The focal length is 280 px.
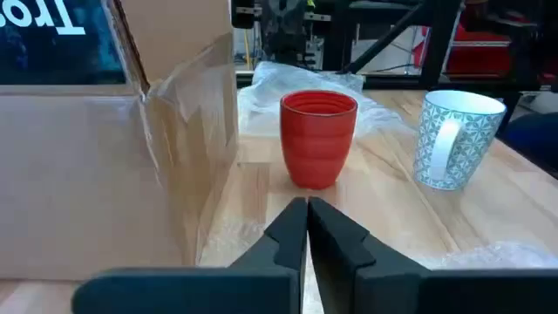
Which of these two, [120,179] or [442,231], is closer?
[120,179]

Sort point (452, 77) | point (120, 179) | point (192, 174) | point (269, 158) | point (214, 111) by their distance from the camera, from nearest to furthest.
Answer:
1. point (120, 179)
2. point (192, 174)
3. point (214, 111)
4. point (269, 158)
5. point (452, 77)

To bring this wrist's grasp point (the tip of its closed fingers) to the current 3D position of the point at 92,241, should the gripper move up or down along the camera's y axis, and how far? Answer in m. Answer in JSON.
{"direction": "down", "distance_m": 0.039}

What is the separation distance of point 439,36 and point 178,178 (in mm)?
702

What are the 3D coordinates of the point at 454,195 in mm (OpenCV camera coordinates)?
(203, 42, 328)

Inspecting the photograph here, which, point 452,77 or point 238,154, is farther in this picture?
point 452,77

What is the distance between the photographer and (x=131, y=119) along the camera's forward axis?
150 mm

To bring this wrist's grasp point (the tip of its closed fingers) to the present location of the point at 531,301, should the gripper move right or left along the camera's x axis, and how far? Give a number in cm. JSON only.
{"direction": "right", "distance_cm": 2.2}

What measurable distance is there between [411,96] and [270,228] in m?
0.65

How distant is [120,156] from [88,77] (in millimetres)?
46

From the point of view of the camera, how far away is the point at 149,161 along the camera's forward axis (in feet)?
0.54

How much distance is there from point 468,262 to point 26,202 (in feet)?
1.15

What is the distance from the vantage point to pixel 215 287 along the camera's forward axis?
35mm

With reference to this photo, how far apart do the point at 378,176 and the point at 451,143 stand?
89 mm

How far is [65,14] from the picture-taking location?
0.401ft

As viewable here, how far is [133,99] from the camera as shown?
14.4 cm

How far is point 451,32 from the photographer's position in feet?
2.11

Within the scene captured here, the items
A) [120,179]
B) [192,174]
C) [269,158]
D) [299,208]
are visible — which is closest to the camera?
[299,208]

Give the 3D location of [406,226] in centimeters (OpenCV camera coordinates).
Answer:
(12.9, 6.8, 28.9)

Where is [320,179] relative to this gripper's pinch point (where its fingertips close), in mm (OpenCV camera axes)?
(35, 3, 219)

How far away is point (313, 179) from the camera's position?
32.8cm

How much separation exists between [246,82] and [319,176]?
434 mm

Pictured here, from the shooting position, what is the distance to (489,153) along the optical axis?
1.326 ft

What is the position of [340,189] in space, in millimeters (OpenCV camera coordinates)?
(70, 35, 336)

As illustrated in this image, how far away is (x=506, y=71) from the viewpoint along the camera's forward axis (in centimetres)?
72.4

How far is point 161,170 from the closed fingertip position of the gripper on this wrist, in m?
0.10
